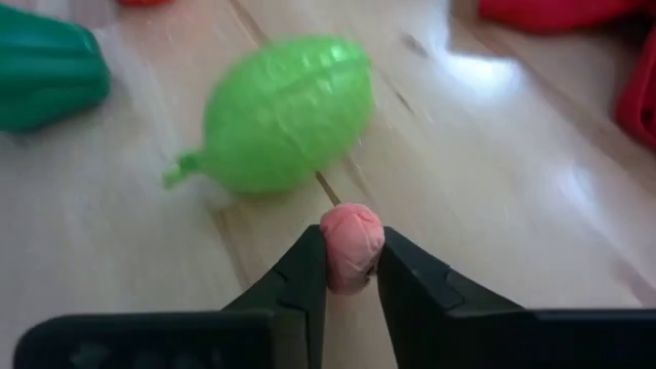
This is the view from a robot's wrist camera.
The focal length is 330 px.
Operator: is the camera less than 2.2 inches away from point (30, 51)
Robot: Nope
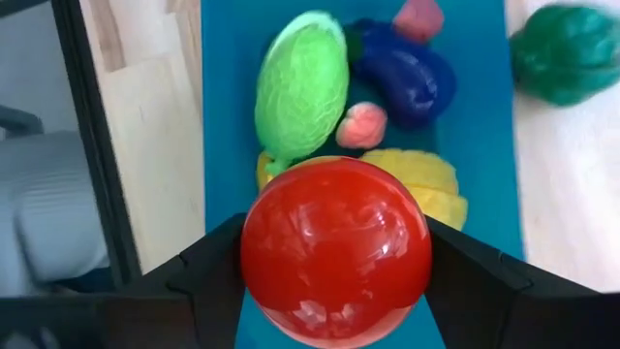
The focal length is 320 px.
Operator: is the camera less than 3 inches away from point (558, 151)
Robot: Nope
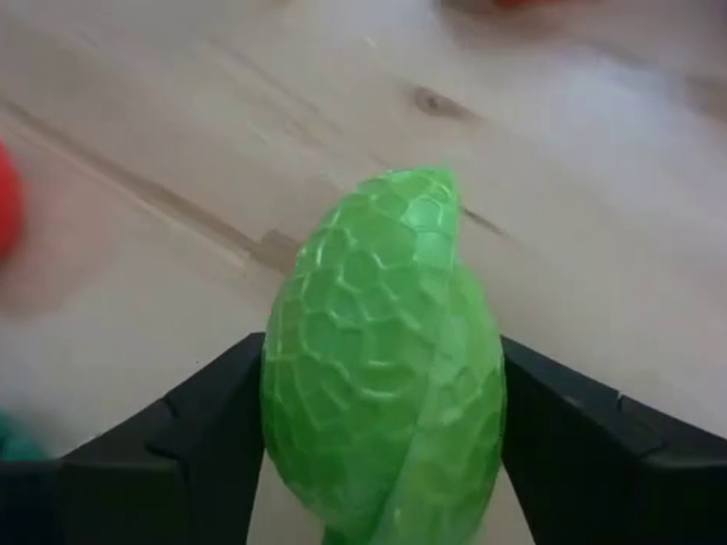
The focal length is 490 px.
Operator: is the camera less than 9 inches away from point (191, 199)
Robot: Yep
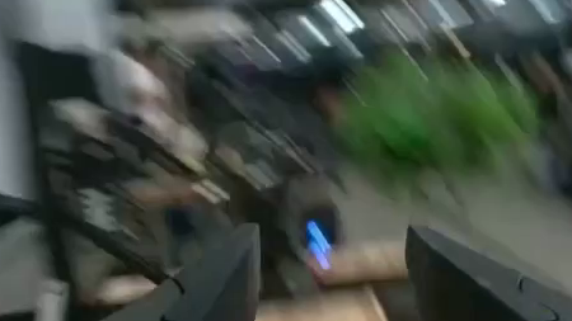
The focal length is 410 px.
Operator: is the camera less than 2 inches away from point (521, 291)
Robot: Nope
